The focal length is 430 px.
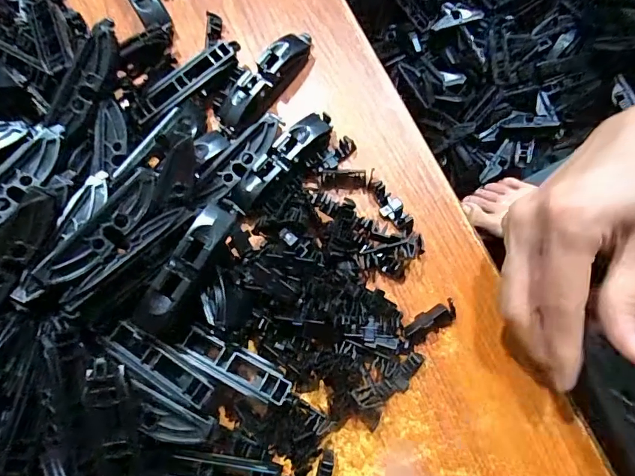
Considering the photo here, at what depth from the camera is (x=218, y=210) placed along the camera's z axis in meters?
0.22

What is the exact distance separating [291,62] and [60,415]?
0.23 metres

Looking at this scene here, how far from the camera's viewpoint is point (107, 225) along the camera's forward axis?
22.1cm

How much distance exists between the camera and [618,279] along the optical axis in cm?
18.5

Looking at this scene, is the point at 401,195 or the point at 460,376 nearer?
the point at 460,376

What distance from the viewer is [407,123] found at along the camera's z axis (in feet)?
0.87

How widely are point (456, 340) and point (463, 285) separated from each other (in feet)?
0.10

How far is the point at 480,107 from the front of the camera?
0.59 metres

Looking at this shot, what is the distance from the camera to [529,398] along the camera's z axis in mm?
223

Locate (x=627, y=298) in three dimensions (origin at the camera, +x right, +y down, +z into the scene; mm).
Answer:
(132, 26, 182)

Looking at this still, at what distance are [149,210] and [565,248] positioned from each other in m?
0.20

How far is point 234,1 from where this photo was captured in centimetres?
30.1

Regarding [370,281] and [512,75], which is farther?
[512,75]

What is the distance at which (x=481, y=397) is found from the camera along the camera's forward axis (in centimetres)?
22.5

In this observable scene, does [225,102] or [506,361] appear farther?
[225,102]

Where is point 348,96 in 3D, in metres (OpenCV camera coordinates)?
(0.020, -0.091, 0.274)

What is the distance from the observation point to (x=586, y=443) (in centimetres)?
21.4

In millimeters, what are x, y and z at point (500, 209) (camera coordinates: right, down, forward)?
(220, -34, 518)

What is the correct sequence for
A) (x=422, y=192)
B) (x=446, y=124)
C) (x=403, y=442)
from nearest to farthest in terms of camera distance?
(x=403, y=442) < (x=422, y=192) < (x=446, y=124)

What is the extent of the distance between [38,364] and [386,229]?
0.629ft

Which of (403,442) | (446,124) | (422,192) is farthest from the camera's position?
(446,124)

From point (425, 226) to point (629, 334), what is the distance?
0.353ft

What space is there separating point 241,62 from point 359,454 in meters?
0.25
